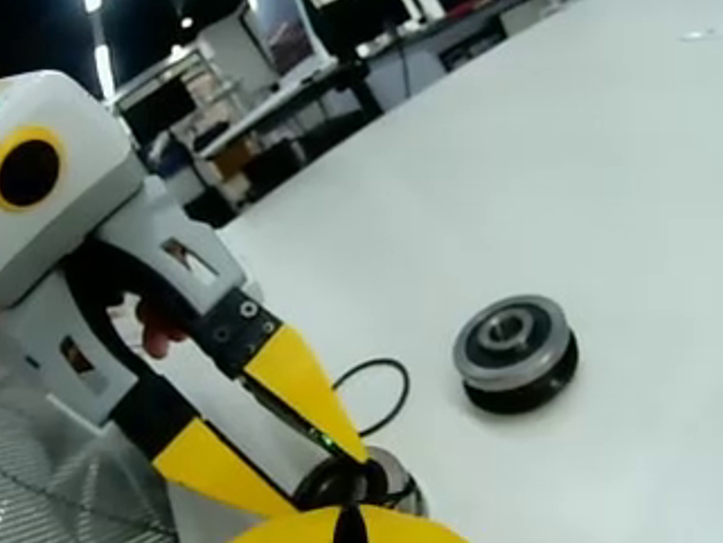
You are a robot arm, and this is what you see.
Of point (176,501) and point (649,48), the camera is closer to point (176,501).
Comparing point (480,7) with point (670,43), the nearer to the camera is point (670,43).
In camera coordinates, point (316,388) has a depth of 140 millimeters.
